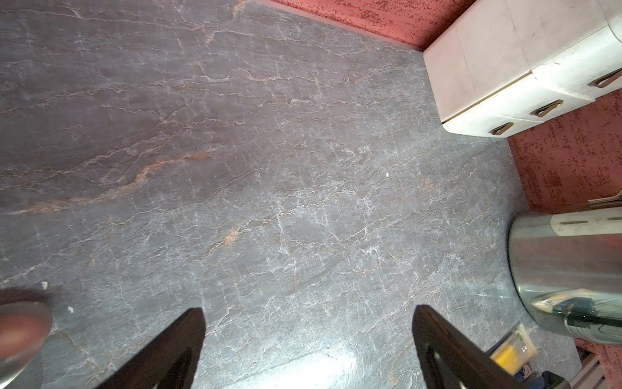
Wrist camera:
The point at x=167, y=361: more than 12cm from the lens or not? no
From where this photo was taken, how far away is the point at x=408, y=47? roughly 49.6cm
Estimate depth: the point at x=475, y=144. roughly 51.4cm
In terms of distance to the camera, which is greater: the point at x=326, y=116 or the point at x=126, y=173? the point at x=326, y=116
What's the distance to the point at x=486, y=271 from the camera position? roughly 42.6cm
